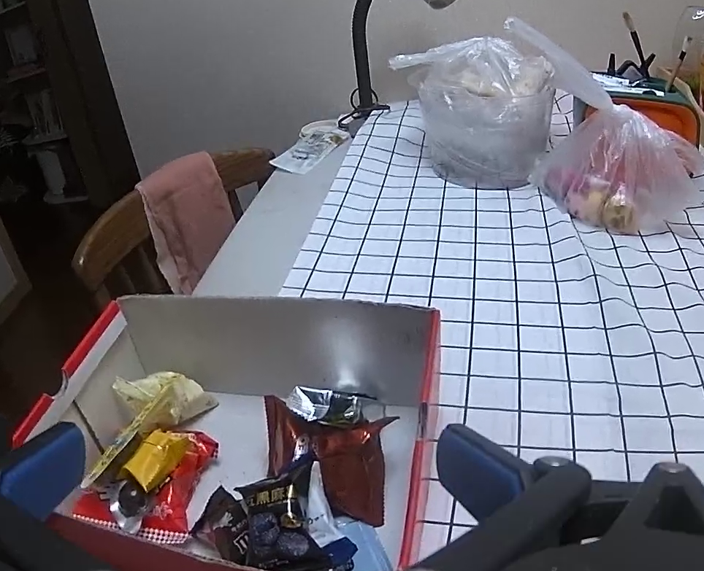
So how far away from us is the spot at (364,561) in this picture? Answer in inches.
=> ~13.1 inches
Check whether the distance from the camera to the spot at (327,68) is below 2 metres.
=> Yes
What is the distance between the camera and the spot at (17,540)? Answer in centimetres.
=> ~5.5 centimetres
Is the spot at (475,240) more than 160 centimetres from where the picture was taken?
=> No
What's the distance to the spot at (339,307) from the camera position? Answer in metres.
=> ~0.414 metres
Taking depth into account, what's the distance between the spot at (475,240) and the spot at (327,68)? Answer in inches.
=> ~24.5 inches
